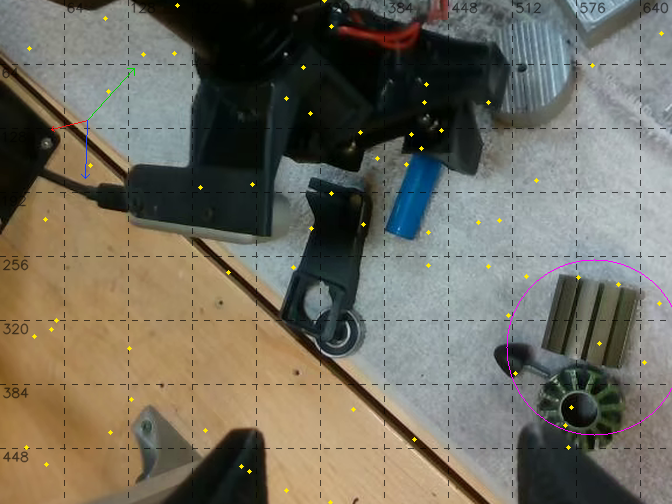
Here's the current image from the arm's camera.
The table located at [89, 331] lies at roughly 49.9 centimeters from the camera.
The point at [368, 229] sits 43.0 centimeters from the camera.
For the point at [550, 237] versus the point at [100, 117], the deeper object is the point at [100, 117].
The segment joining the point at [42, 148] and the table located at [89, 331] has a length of 13.8 centimeters.
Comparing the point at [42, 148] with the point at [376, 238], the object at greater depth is the point at [42, 148].
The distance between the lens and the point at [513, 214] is 40.0 centimeters.
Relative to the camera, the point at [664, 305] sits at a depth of 36.8 centimeters.
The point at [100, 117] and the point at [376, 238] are 22.4 centimeters apart.
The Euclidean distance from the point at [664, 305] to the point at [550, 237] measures 6.8 centimeters.
